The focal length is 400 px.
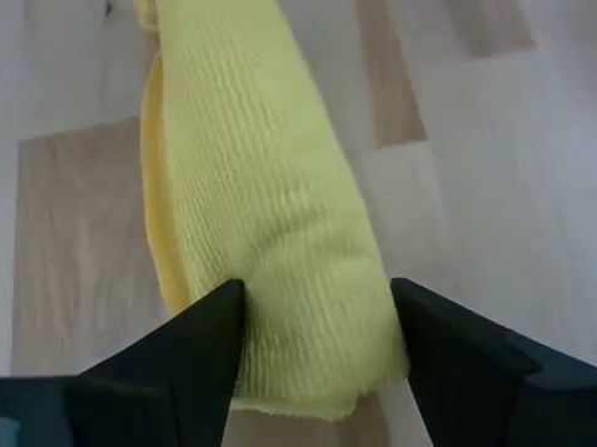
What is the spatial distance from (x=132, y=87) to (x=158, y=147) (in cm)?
3.0

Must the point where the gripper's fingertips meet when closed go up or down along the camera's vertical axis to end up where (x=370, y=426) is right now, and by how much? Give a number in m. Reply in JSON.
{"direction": "down", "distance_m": 0.034}

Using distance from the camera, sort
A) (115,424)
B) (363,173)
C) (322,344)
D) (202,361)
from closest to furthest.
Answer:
(115,424)
(202,361)
(322,344)
(363,173)

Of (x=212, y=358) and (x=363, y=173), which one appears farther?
(x=363, y=173)

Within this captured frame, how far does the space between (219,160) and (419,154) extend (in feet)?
0.207

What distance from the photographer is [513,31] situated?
141mm

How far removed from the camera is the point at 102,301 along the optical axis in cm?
11.9

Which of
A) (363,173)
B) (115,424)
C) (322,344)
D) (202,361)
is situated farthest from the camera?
(363,173)

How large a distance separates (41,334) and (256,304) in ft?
0.232

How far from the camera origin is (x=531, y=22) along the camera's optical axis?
0.141 metres

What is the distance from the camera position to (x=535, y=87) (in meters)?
0.134

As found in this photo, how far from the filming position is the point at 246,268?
0.337ft

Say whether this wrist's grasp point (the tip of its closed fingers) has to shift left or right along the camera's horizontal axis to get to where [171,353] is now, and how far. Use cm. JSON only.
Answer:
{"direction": "left", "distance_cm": 2.5}

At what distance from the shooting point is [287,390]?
0.094m

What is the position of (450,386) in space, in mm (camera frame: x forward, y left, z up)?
(76, -28, -30)

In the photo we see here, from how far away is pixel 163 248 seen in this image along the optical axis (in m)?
0.119

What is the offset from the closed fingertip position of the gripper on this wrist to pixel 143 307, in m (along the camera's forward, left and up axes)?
(0.008, 0.050, -0.005)

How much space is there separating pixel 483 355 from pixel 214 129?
3.24 inches

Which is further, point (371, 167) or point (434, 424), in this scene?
point (371, 167)

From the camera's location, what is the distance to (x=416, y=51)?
0.140 m

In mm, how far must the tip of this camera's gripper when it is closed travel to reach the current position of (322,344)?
19

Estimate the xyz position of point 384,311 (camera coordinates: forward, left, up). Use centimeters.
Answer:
(9.6, -2.0, -2.1)

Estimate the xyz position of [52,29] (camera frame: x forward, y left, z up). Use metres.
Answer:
(0.146, 0.093, 0.074)

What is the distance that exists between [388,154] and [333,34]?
4.9cm

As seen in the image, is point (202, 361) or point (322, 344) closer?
point (202, 361)

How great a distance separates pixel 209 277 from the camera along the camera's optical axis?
109 millimetres

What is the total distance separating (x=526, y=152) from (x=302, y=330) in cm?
9.1
